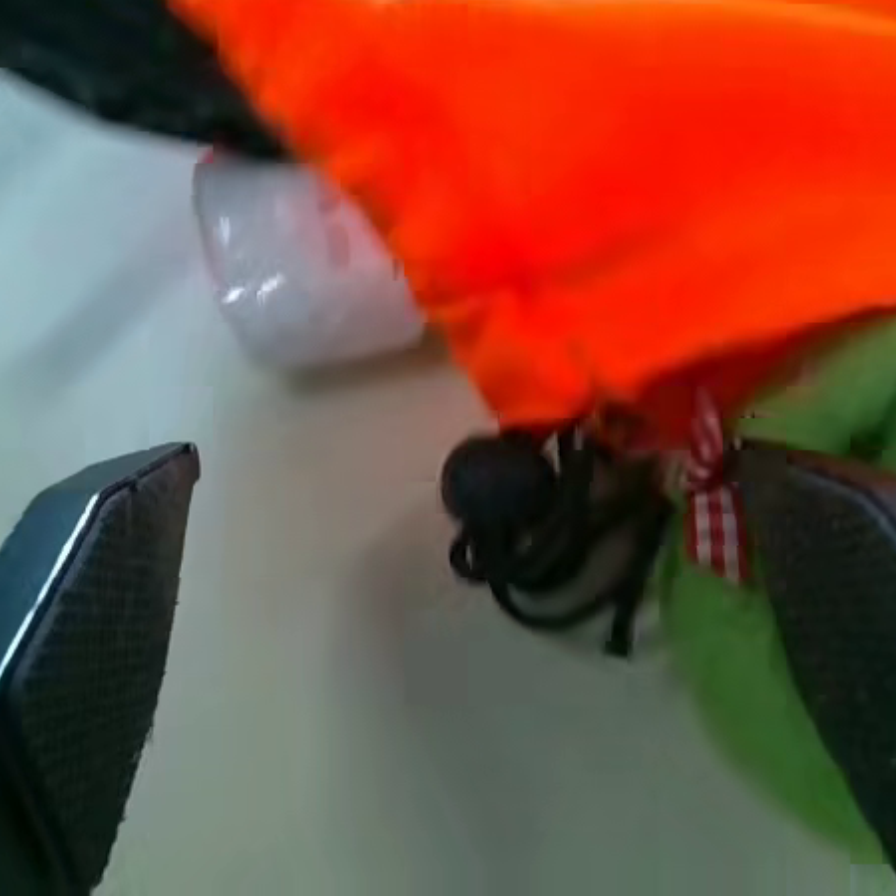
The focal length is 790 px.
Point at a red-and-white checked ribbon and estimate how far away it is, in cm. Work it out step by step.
Position in the image: (715, 522)
Edges: (700, 393), (719, 573)
Size in the image = sqrt((719 - 700)^2 + (573 - 393)^2) = 181 px
Physical size ≈ 2.3 cm
Distance from the camera = focal length * physical size / size in the image = 790 * 2.3 / 181 = 10.0 cm
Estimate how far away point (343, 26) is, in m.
0.10
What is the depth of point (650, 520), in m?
0.12
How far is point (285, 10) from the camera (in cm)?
9.9
